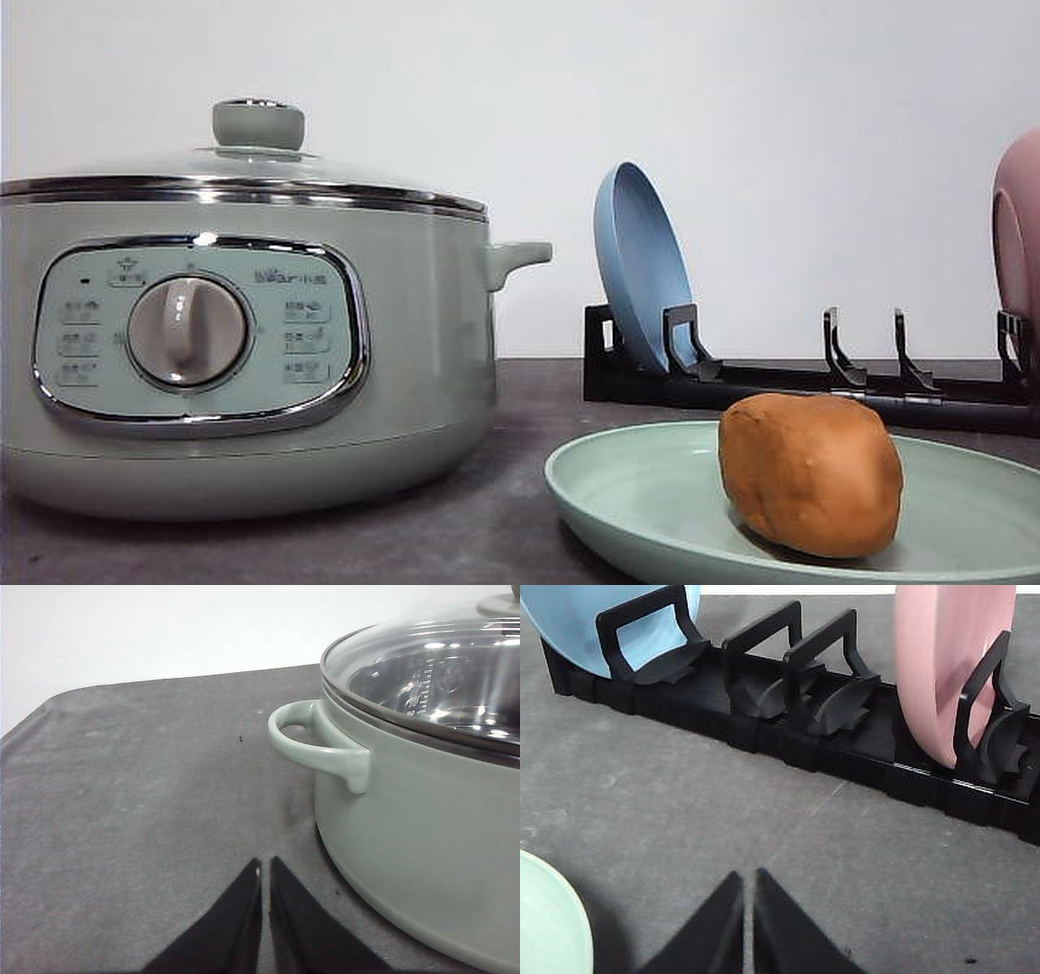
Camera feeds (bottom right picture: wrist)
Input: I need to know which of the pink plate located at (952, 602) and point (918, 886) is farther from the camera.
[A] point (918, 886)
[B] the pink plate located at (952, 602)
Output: B
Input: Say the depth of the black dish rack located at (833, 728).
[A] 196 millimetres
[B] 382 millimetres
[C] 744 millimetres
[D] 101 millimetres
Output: B
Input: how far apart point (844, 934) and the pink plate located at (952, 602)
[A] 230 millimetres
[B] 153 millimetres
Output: A
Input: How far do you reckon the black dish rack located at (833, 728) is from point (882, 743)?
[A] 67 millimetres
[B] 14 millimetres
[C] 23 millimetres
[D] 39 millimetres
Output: D
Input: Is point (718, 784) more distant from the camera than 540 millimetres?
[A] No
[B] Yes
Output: A
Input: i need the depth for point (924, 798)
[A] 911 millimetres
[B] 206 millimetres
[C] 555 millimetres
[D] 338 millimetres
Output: D
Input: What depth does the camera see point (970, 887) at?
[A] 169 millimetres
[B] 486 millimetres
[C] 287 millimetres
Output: C
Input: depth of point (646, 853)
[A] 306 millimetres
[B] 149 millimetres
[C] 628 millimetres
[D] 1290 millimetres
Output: A
